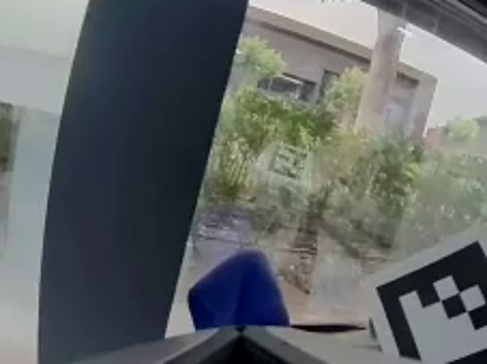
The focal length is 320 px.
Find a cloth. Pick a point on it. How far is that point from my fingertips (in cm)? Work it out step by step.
Where the fingertips would meet: pixel (265, 323), depth ≈ 11.0 cm
Cloth: pixel (239, 292), depth ≈ 21.8 cm
Forward = object depth - fingertip depth = 21.8 - 11.0 = 10.8 cm
Right of the fingertips ≈ -1.1 cm
Down from the fingertips ≈ 2.9 cm
Total distance = √(forward² + right² + down²) = √(10.8² + (-1.1)² + 2.9²) = 11.2 cm
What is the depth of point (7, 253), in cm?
31.0
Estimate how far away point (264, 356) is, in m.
0.091
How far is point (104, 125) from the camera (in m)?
0.151
